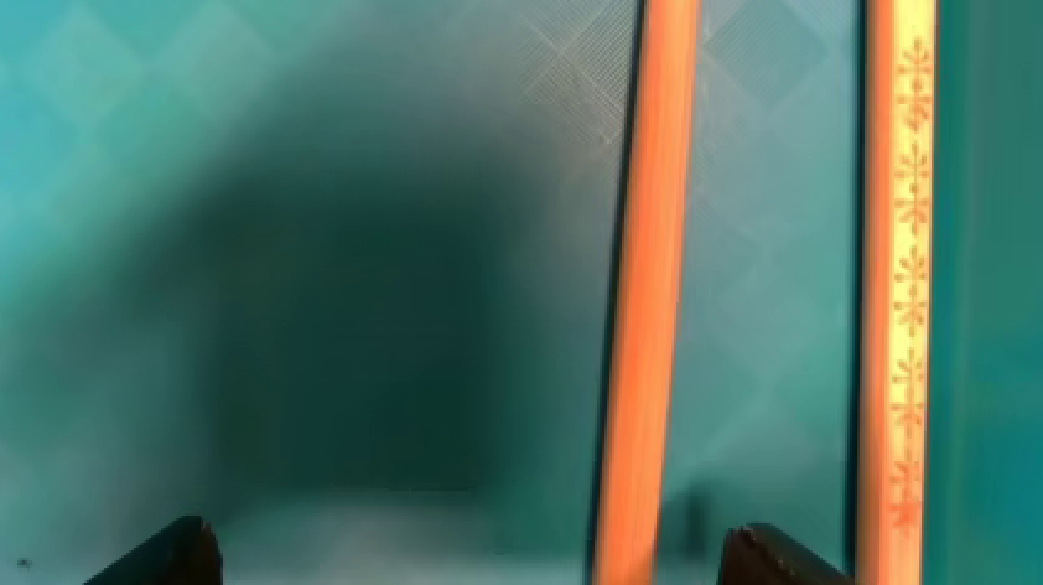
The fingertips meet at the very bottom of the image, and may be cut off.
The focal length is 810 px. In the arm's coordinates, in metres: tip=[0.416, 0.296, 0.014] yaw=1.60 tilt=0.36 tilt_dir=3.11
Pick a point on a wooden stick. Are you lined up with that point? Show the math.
Wooden stick: pixel (900, 50)
Going straight down, the gripper lands at: (467, 521)
Offset right in the picture ~ 0.053 m
Offset up in the picture ~ 0.061 m
Picture right, in the arm's axes = (cos(yaw), sin(yaw)) = (cos(1.60), sin(1.60)) = (-0.029, 1.000)
Picture up, in the arm's axes = (-sin(yaw), cos(yaw)) = (-1.000, -0.029)
Move = offset right * picture right + offset up * picture up = 0.053 * (-0.029, 1.000) + 0.061 * (-1.000, -0.029) = (-0.063, 0.051) m
New position = tip + move = (0.416, 0.296) + (-0.063, 0.051) = (0.353, 0.347) m
Length of the move = sqrt((-0.063)**2 + 0.051**2) = 0.081 m
Lined up (within 0.02 m)? 0.081 >= 0.02, so no
